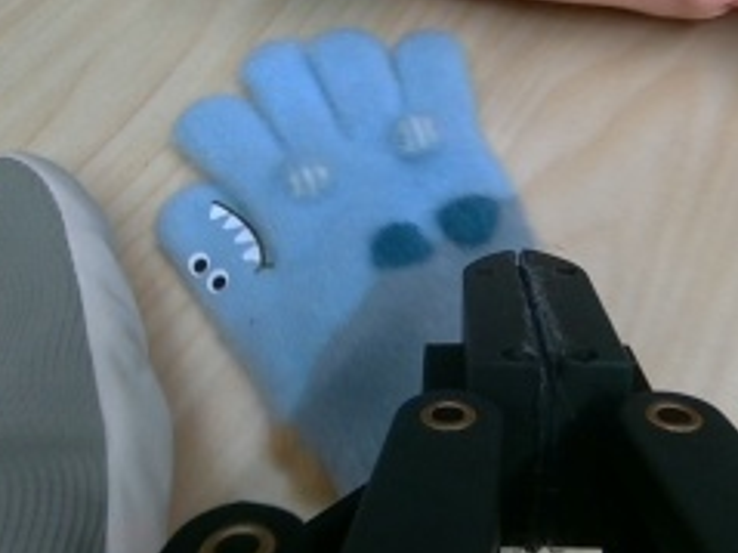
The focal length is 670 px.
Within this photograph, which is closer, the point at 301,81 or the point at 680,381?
the point at 680,381

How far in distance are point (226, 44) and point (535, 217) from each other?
98 mm

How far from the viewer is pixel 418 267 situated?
0.150 meters

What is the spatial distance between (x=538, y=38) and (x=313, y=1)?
6.5 cm

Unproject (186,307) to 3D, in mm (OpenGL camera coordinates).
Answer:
(-40, -7, -157)

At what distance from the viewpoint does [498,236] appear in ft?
0.503

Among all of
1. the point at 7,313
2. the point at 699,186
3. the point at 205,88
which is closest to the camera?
the point at 7,313

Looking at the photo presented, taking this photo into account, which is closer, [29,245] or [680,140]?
[29,245]

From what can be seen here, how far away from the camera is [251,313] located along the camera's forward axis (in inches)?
6.04

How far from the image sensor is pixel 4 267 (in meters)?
0.142

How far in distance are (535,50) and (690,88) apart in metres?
0.044

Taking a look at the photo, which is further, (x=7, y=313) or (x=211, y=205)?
(x=211, y=205)

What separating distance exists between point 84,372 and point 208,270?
3.8 centimetres

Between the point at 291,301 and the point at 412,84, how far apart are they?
0.066m

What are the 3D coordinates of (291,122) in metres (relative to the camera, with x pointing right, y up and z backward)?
(-0.019, 0.039, -0.171)

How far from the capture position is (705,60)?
0.177 meters

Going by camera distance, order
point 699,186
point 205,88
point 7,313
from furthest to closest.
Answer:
point 205,88
point 699,186
point 7,313

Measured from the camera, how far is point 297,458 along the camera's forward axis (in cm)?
14.1

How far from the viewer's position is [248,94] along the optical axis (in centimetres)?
18.1

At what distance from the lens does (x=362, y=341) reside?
14.6 centimetres

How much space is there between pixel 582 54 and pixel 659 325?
3.22 inches

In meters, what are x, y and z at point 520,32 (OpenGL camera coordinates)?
(0.043, 0.069, -0.185)

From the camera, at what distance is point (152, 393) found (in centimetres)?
13.9
